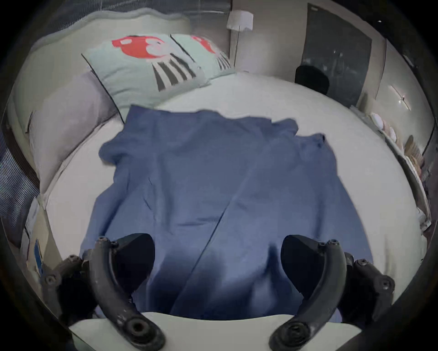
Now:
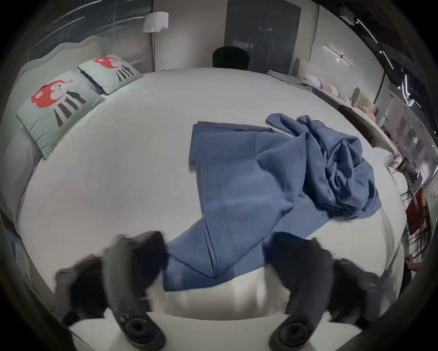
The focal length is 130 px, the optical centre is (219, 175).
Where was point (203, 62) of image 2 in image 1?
[280, 73]
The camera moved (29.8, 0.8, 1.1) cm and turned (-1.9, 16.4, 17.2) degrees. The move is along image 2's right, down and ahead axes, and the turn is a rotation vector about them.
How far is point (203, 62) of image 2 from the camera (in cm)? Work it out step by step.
In image 1: (280, 73)
Lens distortion: too large to triangulate
Depth ≈ 182.0 cm
